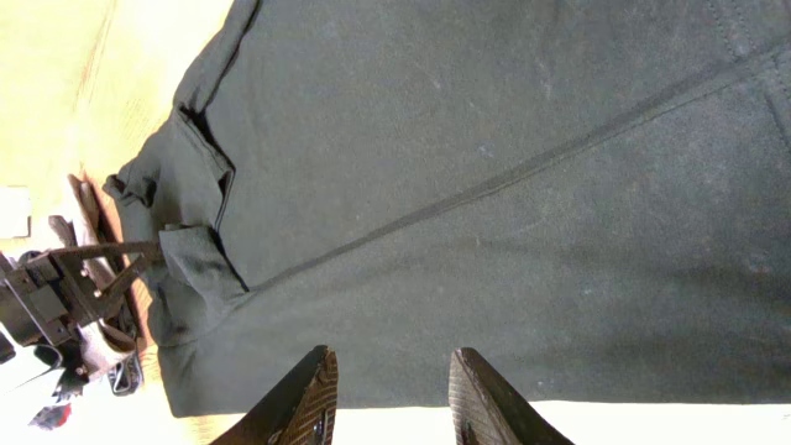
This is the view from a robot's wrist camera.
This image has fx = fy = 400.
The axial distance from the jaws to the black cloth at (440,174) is 6.3 inches.
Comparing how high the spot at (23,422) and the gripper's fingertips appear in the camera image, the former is lower.
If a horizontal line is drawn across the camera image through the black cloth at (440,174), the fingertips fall below it.
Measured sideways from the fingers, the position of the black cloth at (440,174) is 1.1 inches to the right.
